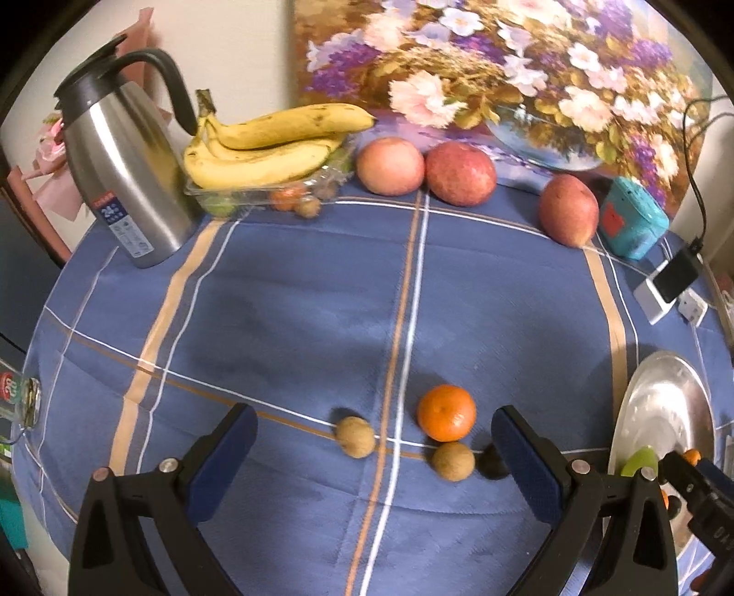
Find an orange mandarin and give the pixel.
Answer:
[446, 411]

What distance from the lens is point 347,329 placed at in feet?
0.69

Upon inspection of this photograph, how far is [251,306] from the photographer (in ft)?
0.73

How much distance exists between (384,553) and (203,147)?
401mm

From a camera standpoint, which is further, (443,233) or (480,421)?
(443,233)

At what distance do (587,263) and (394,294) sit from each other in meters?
0.23

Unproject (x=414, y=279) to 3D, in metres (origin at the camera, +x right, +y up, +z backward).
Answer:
(0.036, 0.035, -0.231)

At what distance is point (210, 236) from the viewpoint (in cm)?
27.0

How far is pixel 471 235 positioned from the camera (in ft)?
0.83

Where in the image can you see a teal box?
[631, 225]

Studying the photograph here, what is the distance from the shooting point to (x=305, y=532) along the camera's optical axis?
14.3 centimetres

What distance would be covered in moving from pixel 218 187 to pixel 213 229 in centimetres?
6.1

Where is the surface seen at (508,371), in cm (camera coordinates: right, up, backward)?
(10.2, -3.7, -19.1)

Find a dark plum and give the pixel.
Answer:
[493, 461]

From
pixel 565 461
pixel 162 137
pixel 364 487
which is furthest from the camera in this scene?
pixel 162 137

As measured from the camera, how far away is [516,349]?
0.20 m

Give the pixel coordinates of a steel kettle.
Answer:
(124,179)

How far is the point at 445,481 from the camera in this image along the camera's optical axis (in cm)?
15.8

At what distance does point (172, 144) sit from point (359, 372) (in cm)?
31.9

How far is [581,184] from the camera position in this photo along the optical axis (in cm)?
21.4

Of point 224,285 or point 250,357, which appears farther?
point 224,285
